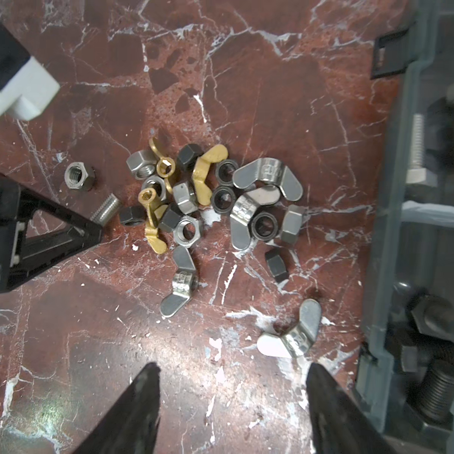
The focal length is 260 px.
Query: If the dark bolt at pixel <432, 399> were shoved to the left across the picture, would it head toward the edge or the middle? Answer in JSON.
Result: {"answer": "the middle"}
Query: Which of the silver nut at pixel <79, 175> or the dark bolt at pixel <432, 399> would a ball rolled straight from the camera at constant speed hit first, if aimed at each in turn? Answer in JSON.
Result: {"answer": "the dark bolt"}
Query: To set a cup down as far from the silver nut at pixel <79, 175> as possible, which side of the image should it go on, left or right? Answer in JSON.
Result: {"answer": "right"}
Query: Which vertical edge of the picture, right or left, is nearest to the dark bolt at pixel <432, 399>? Answer in JSON.
Result: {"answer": "right"}
